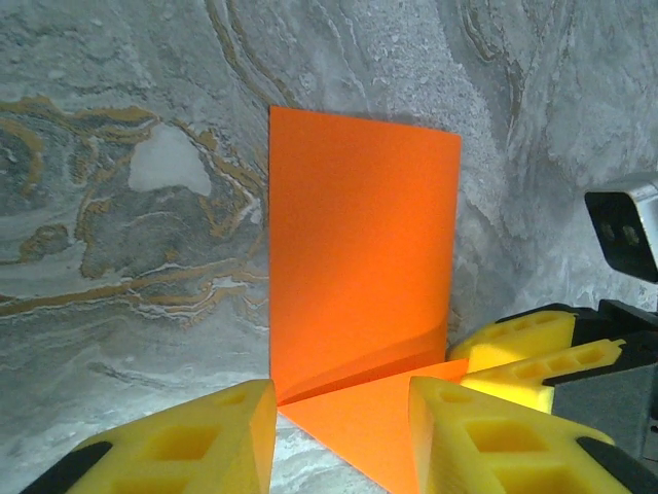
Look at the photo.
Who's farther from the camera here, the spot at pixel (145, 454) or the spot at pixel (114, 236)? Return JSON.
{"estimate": "spot at pixel (114, 236)"}

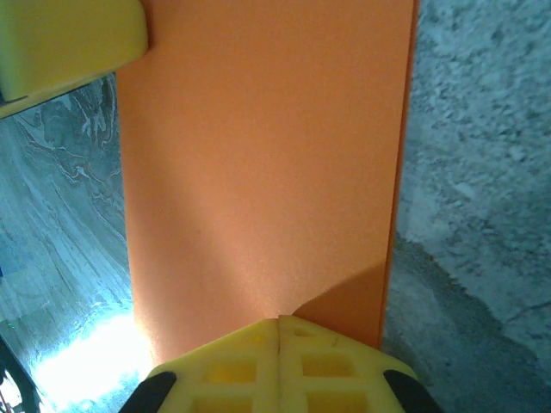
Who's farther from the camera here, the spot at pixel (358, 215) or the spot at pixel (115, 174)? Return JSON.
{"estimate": "spot at pixel (115, 174)"}

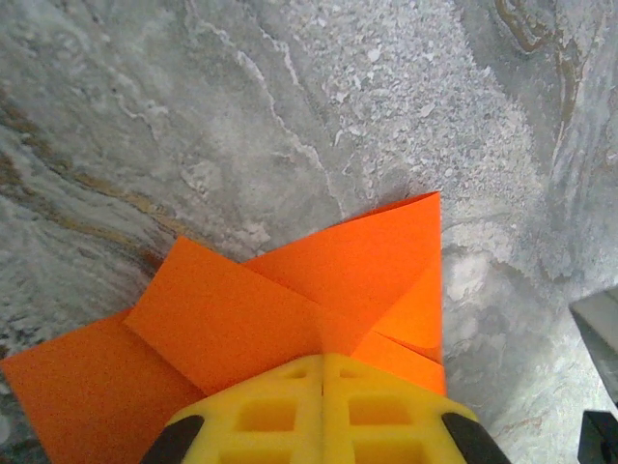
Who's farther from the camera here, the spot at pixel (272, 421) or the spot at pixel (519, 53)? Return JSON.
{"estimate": "spot at pixel (519, 53)"}

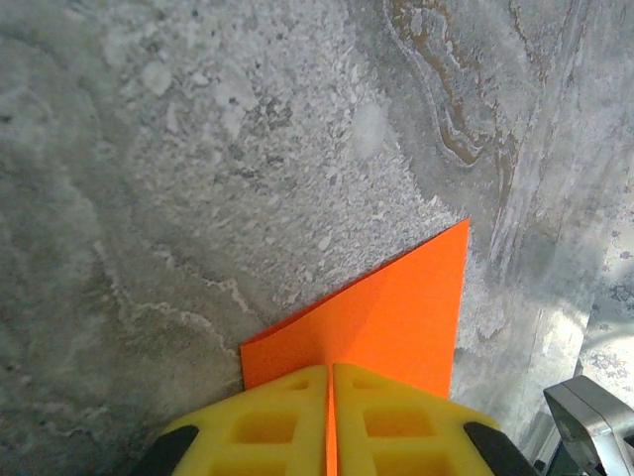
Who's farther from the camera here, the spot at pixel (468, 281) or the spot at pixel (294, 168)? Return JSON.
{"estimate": "spot at pixel (468, 281)"}

